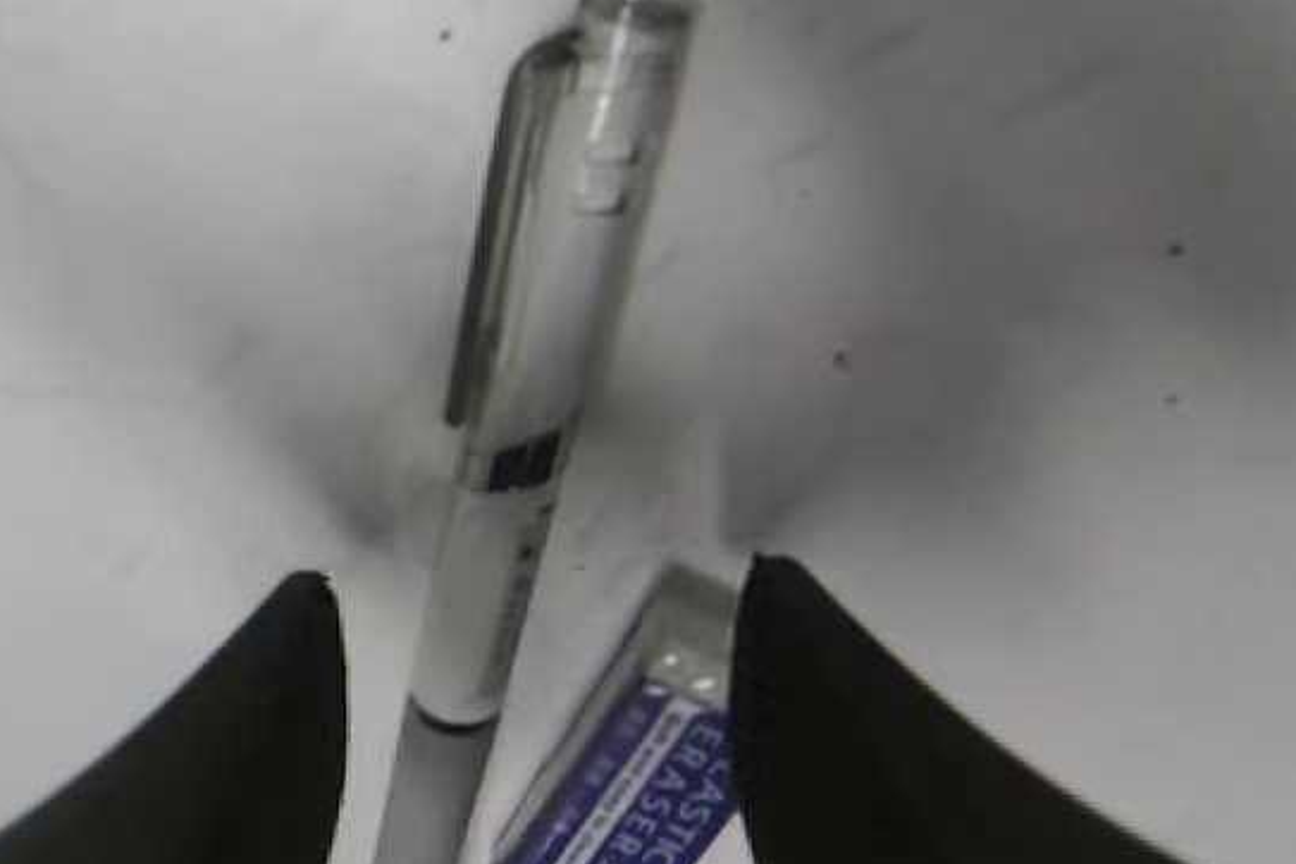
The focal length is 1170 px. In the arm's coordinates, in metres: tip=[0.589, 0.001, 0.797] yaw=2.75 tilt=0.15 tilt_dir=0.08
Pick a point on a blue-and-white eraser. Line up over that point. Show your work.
Blue-and-white eraser: pixel (628, 800)
Going straight down, the gripper lands at: (557, 562)
Offset right in the image ~ 0.009 m
Offset up in the image ~ -0.028 m
Image right, in the arm's axes = (cos(yaw), sin(yaw)) = (cos(2.75), sin(2.75)) = (-0.924, 0.382)
Image up, in the arm's axes = (-sin(yaw), cos(yaw)) = (-0.382, -0.924)
Move = offset right * image right + offset up * image up = 0.009 * (-0.924, 0.382) + (-0.028) * (-0.382, -0.924) = (0.002, 0.029) m
Target = tip + move = (0.589, 0.001) + (0.002, 0.029) = (0.591, 0.030) m
Length of the move = sqrt(0.002**2 + 0.029**2) = 0.029 m
Lined up before the move (within 0.02 m)? 0.029 >= 0.02, so no
